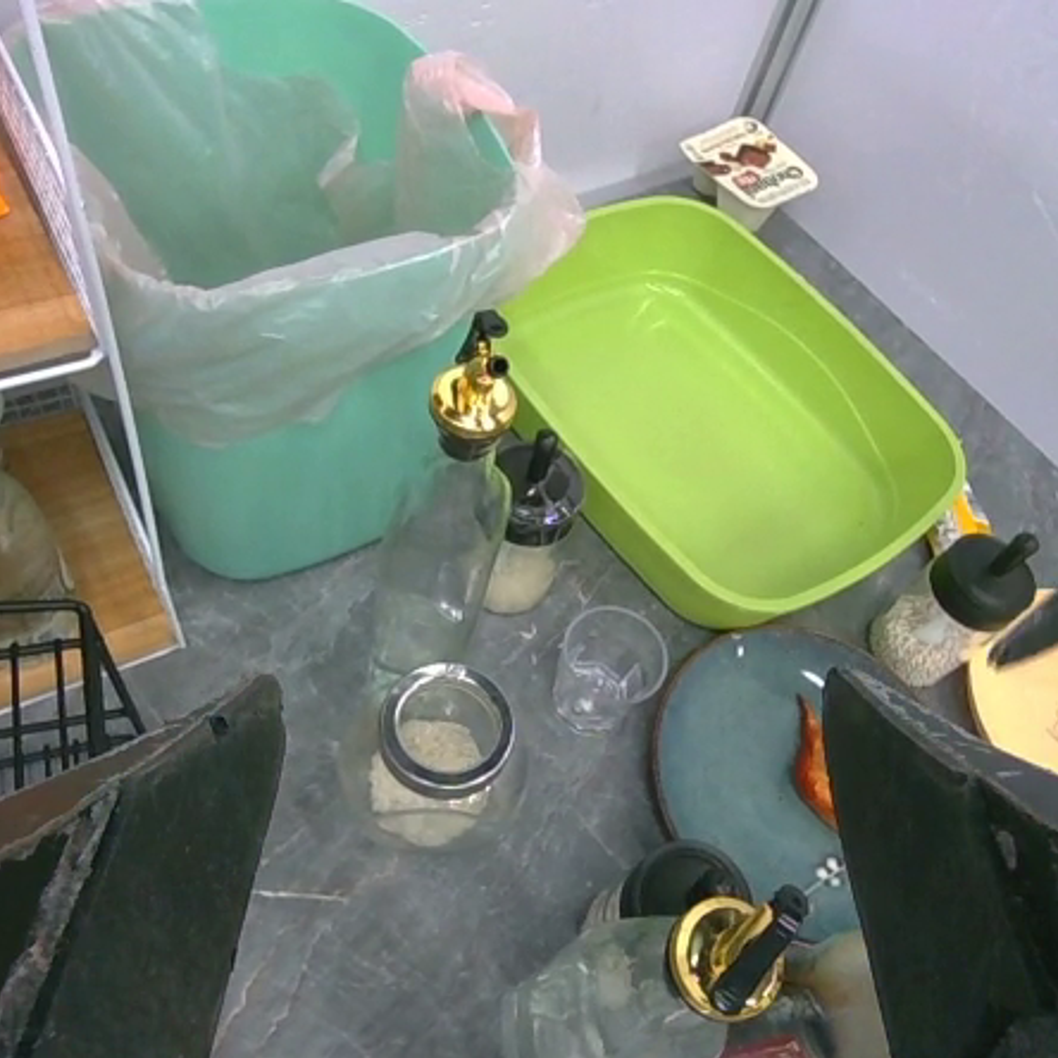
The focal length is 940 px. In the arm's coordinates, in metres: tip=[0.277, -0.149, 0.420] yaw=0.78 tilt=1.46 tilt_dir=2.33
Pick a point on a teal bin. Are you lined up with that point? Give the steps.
Teal bin: pixel (265, 506)
Where the gripper would land if lowered vertically: (413, 1039)
Gap right in the picture ≈ -0.107 m
Gap up in the picture ≈ 0.255 m
Picture right, in the arm's axes = (cos(yaw), sin(yaw)) = (cos(0.78), sin(0.78)) = (0.711, 0.703)
Picture up, in the arm's axes = (-sin(yaw), cos(yaw)) = (-0.703, 0.711)
Move = gap right × picture right + gap up × picture up = -0.107 × (0.711, 0.703) + 0.255 × (-0.703, 0.711) = (-0.255, 0.106) m
New position = tip + move = (0.277, -0.149) + (-0.255, 0.106) = (0.022, -0.043) m
Distance to move = √((-0.255)² + 0.106²) = 0.276 m
Lined up (within 0.02 m)? 0.276 ≥ 0.02, so no
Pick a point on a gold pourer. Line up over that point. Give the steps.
Gold pourer: pixel (730, 942)
Where the gripper would land if lowered vertically: (413, 1039)
Gap right in the picture ≈ 0.080 m
Gap up in the picture ≈ -0.005 m (measured parallel to the ground, though from here the point appears above the landing spot)
Picture right, in the arm's axes = (cos(yaw), sin(yaw)) = (cos(0.78), sin(0.78)) = (0.711, 0.703)
Picture up, in the arm's axes = (-sin(yaw), cos(yaw)) = (-0.703, 0.711)
Move = gap right × picture right + gap up × picture up = 0.080 × (0.711, 0.703) + (-0.005) × (-0.703, 0.711) = (0.060, 0.053) m
New position = tip + move = (0.277, -0.149) + (0.060, 0.053) = (0.337, -0.096) m
Distance to move = √(0.060² + 0.053²) = 0.080 m
Lined up before the move (within 0.02 m)? 0.080 ≥ 0.02, so no
